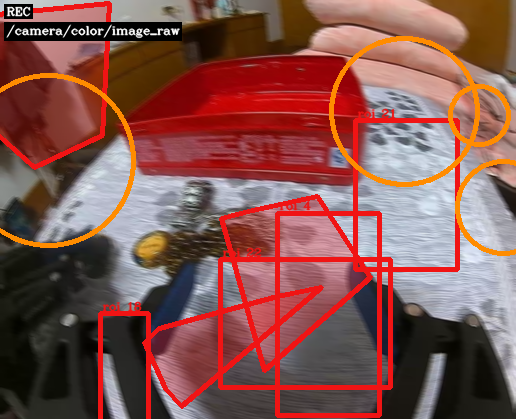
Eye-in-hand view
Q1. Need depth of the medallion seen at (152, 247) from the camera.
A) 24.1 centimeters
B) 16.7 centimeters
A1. B

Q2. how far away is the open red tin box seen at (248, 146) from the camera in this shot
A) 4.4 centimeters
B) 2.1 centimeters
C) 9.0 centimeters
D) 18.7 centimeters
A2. D

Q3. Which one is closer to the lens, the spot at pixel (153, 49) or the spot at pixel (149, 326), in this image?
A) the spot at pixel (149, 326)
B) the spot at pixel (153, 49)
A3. A

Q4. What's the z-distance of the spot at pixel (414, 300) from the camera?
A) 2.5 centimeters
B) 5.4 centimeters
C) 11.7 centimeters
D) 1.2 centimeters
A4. C

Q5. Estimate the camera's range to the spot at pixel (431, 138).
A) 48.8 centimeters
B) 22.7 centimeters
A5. B

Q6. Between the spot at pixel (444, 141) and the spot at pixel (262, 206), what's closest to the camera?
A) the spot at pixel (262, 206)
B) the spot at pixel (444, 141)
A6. A

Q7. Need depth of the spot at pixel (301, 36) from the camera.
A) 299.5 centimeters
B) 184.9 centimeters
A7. A

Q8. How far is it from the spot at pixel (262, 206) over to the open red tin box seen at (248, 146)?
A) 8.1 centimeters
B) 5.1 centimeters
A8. B

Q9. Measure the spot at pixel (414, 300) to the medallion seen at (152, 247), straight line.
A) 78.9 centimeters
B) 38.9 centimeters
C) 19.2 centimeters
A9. C

